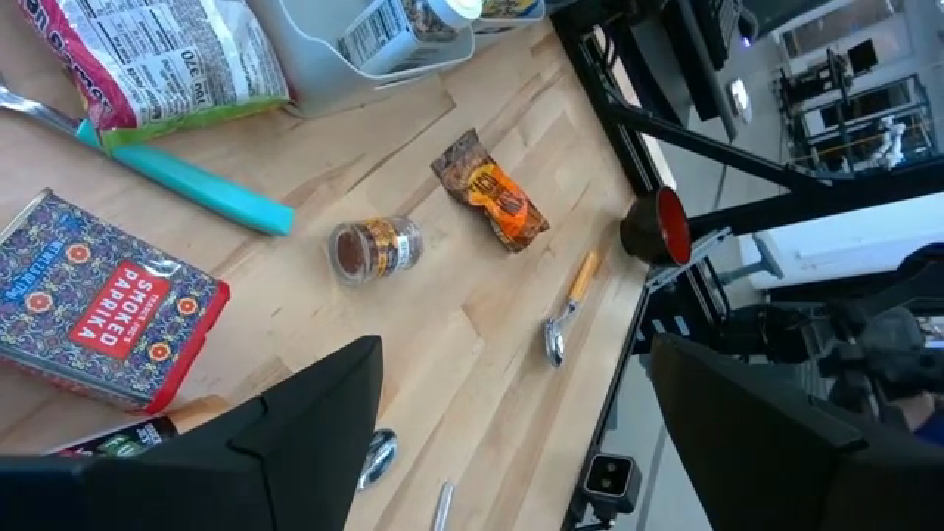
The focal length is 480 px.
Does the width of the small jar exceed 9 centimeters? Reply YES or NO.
NO
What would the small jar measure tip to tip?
about 6.2 centimeters
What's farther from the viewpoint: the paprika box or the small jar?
the small jar
